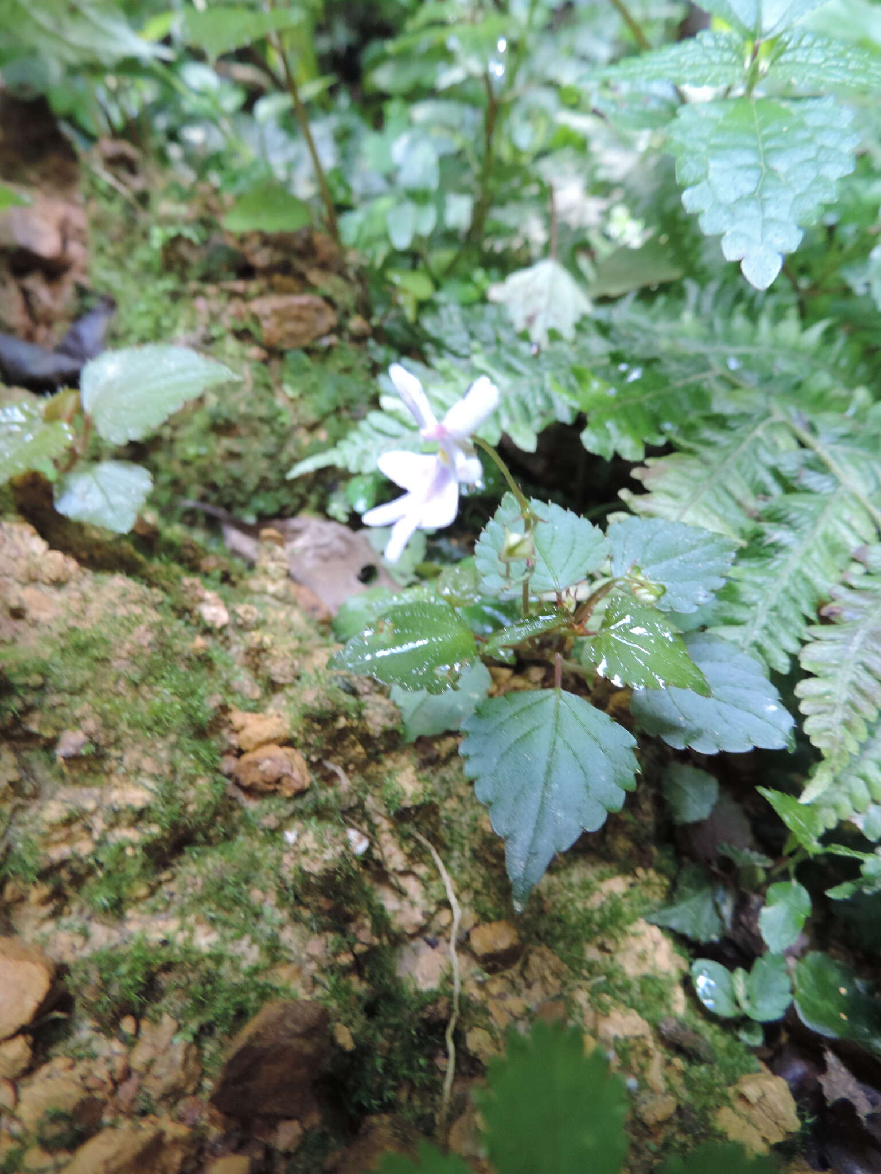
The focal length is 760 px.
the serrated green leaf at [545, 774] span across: 4 cm
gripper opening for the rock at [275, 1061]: 3 cm
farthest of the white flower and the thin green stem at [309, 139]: the thin green stem
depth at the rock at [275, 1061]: 15 cm
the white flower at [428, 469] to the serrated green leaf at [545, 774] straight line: 7 cm
